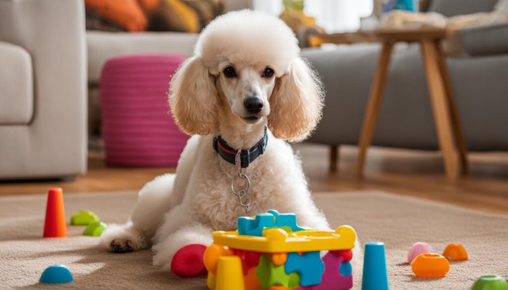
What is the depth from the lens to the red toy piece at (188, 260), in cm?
152.3
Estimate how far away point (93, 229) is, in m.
2.195
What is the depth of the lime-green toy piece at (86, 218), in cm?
239.1
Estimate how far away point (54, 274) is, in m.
1.480
